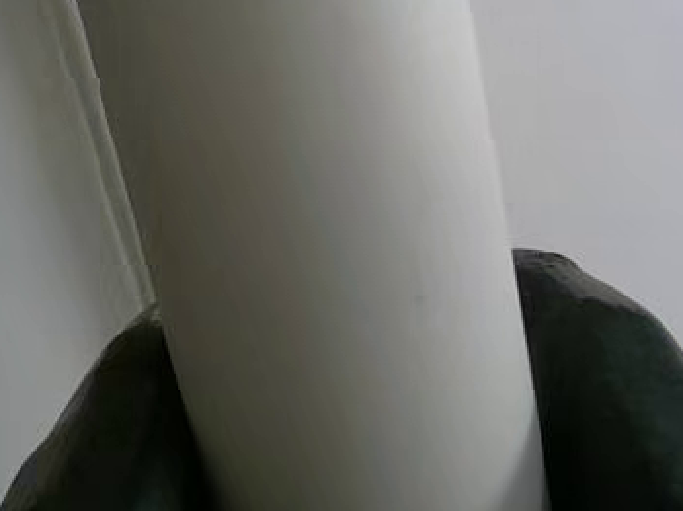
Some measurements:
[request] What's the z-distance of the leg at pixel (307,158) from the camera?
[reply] 0.06 m
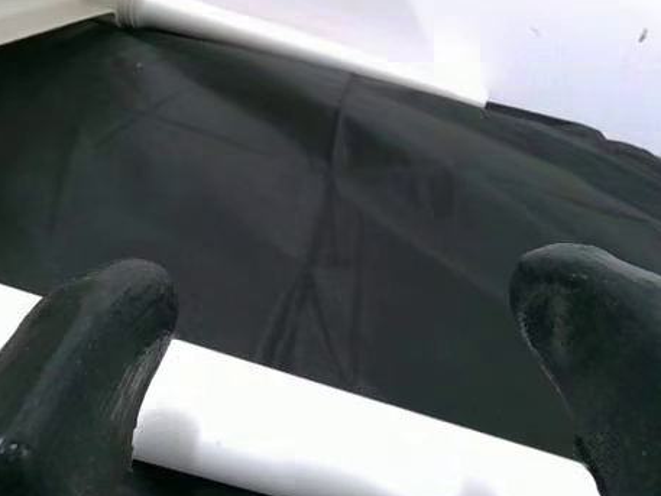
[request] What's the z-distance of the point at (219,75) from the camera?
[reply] 0.46 m
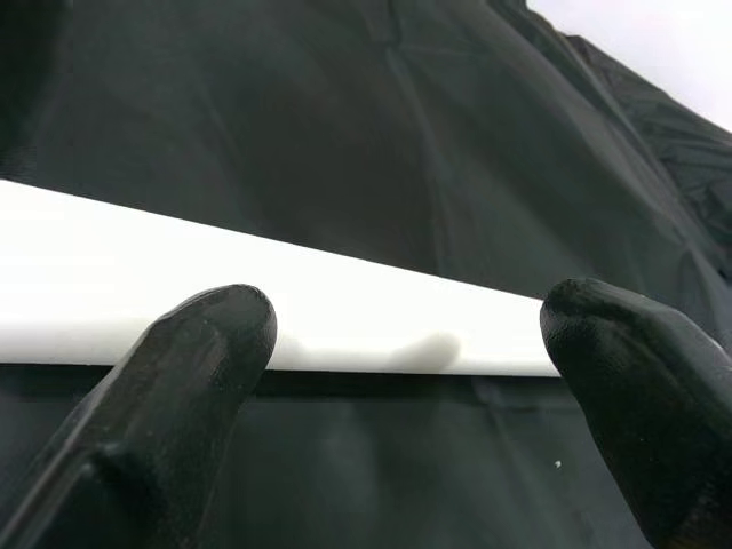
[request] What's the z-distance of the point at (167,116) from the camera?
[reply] 0.16 m
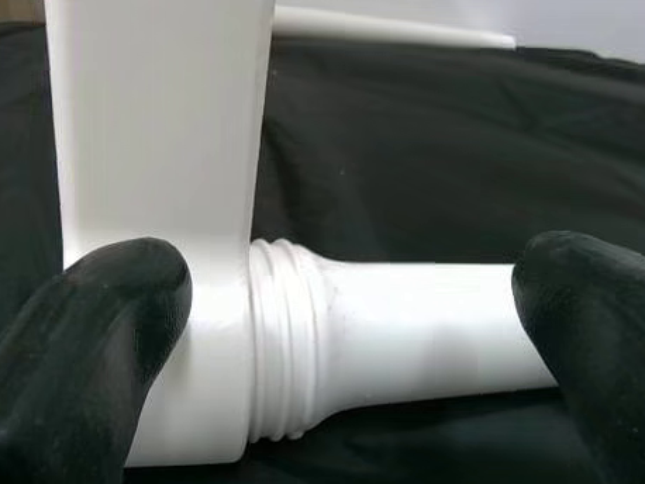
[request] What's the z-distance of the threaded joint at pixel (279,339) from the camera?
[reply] 0.12 m
